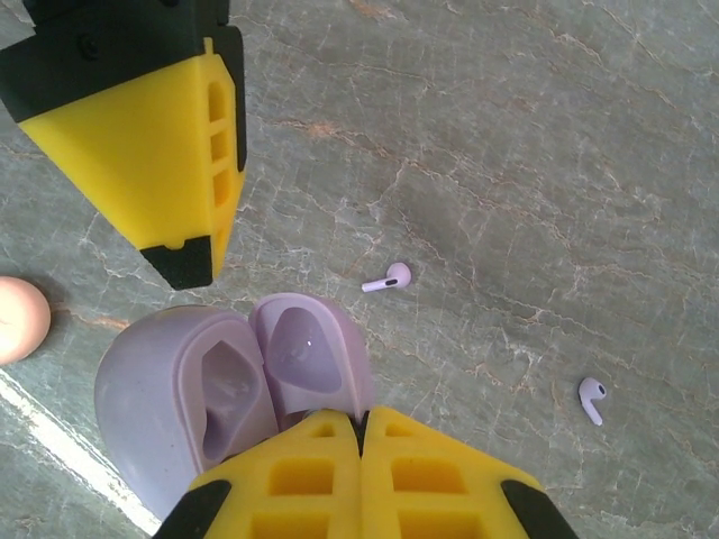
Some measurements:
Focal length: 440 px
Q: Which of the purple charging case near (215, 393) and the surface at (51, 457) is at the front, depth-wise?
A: the purple charging case near (215, 393)
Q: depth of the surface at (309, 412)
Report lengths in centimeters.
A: approximately 8.9cm
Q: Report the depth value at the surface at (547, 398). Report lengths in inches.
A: approximately 11.7in
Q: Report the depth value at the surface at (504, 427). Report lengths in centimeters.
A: approximately 29.1cm
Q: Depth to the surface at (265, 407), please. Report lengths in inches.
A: approximately 3.4in
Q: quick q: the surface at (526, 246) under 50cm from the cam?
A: yes
